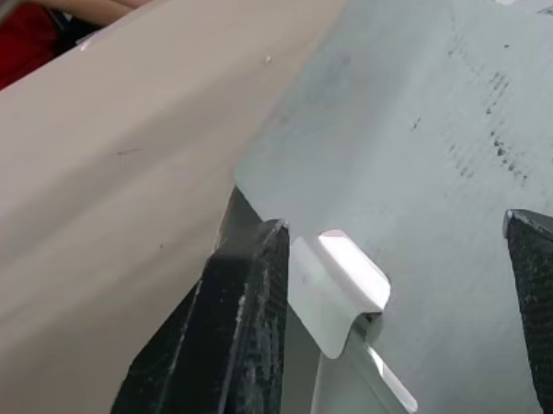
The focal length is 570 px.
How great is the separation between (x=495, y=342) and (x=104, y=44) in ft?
2.01

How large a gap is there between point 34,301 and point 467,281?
29.4 cm

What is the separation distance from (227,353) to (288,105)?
135 millimetres

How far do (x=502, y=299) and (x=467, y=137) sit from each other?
4.1 centimetres

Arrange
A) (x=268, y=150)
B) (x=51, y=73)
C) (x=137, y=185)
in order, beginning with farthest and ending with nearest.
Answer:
(x=51, y=73), (x=137, y=185), (x=268, y=150)

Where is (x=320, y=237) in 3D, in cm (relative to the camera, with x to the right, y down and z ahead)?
(1.2, 0.8, 14.9)

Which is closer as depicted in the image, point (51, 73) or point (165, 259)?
point (165, 259)

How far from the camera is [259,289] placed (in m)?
0.08

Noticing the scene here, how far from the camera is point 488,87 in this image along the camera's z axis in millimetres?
130

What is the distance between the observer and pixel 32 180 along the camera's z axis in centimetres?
46.3

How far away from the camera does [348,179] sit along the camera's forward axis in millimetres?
150

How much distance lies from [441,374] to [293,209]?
2.74 inches

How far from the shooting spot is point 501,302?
0.11m

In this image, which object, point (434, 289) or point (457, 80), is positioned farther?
point (457, 80)

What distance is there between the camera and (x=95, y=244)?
36.0 cm

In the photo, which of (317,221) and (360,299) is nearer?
(360,299)

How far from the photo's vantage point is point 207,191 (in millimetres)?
346

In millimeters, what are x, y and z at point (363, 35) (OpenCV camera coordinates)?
(27, -54, 177)

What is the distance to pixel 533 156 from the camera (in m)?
0.11

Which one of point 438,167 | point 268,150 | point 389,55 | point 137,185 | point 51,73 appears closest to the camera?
point 438,167

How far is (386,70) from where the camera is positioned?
6.24 inches

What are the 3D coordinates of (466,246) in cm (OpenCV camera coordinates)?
(3.9, 0.8, 11.6)

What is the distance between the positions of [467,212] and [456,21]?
59mm
